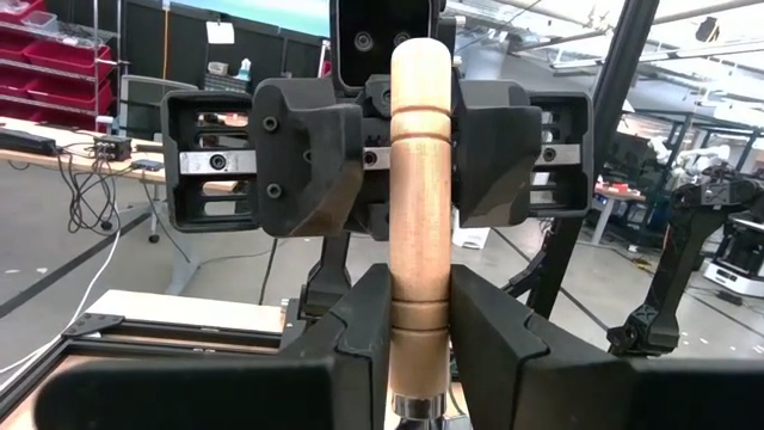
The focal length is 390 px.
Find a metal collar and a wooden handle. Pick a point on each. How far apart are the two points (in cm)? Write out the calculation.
Metal collar: at (418, 406), depth ≈ 9.6 cm
Wooden handle: at (420, 179), depth ≈ 9.6 cm
Difference across the image ≈ 5.7 cm
Depth difference = 9.6 - 9.6 = 0.0 cm
Straight-line distance = sqrt(difference across the image^2 + depth difference^2) = sqrt(5.7^2 + 0.0^2) = 5.7 cm
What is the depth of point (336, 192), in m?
0.10
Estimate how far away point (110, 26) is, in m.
4.09
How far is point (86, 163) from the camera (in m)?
1.68
